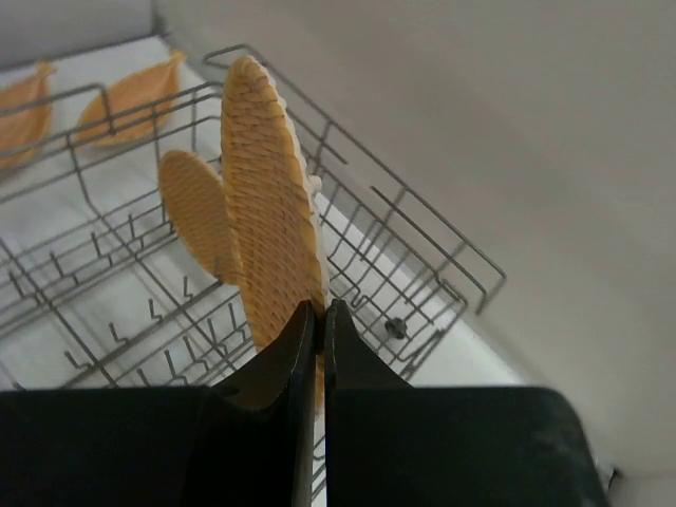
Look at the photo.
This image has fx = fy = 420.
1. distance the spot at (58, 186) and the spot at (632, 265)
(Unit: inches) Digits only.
29.9
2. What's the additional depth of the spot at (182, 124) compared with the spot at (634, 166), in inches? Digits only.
11.5
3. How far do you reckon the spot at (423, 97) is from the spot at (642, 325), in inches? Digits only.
15.6
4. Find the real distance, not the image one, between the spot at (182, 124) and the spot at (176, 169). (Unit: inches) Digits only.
11.2
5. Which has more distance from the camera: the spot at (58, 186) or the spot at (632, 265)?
spot at (58, 186)
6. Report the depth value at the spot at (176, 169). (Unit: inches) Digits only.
19.0
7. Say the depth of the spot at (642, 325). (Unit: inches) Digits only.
19.9
